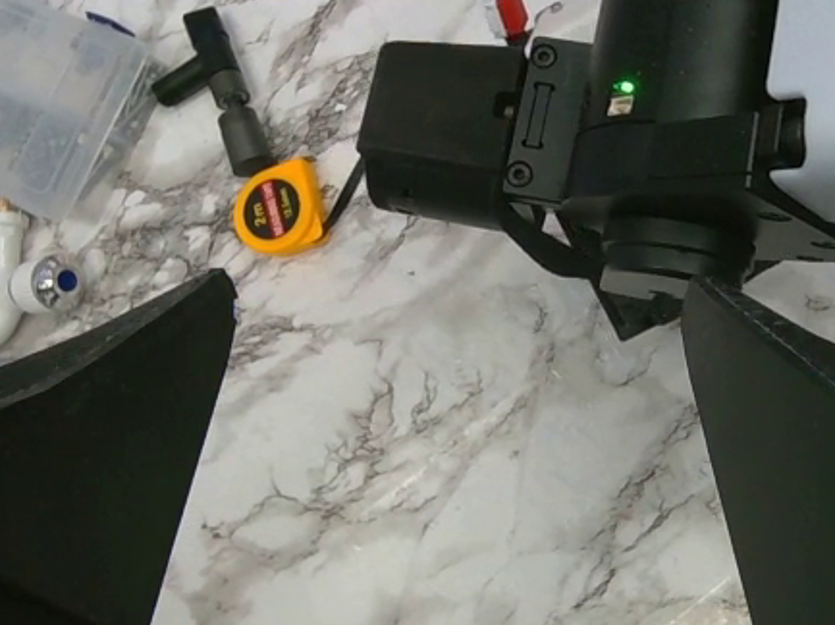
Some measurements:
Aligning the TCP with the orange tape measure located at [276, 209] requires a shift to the left.
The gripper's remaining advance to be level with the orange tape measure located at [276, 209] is 22.1cm.
